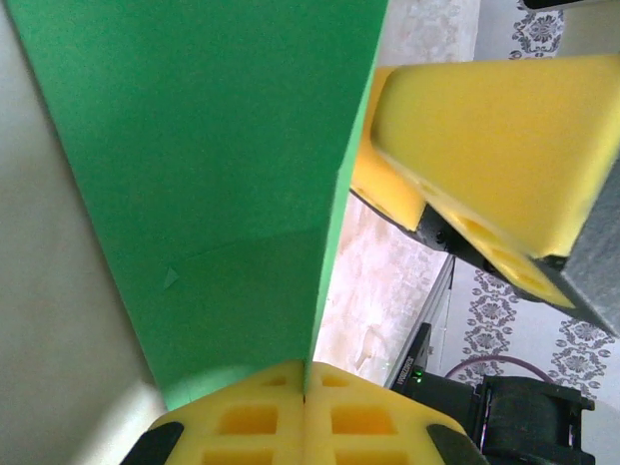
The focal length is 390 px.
depth of the folded green paper @ (219, 176)
(in metres) Tell me briefly.
Answer:
Close to 0.072 meters.
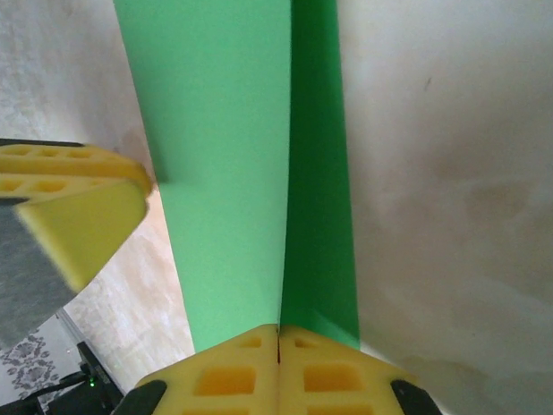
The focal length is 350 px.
depth of the point at (547, 378)
(in metres) Tell me briefly.
Answer:
Close to 0.063 meters.
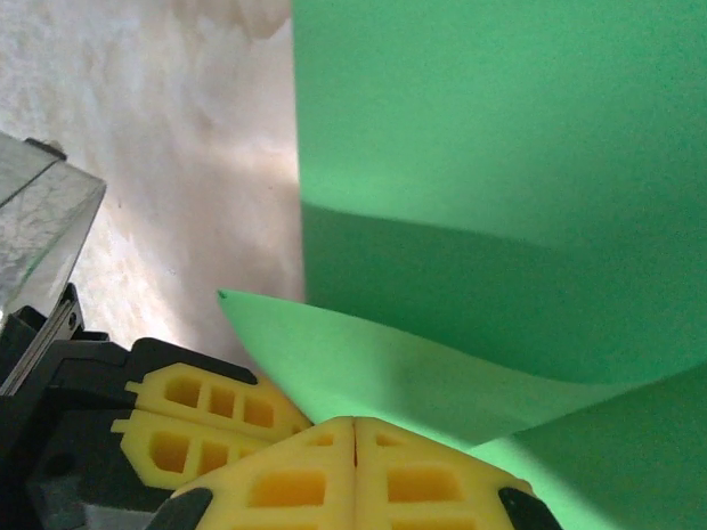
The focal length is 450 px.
depth of the sheet @ (441, 369)
(in metres) Tell me briefly.
Answer:
Close to 0.094 meters.
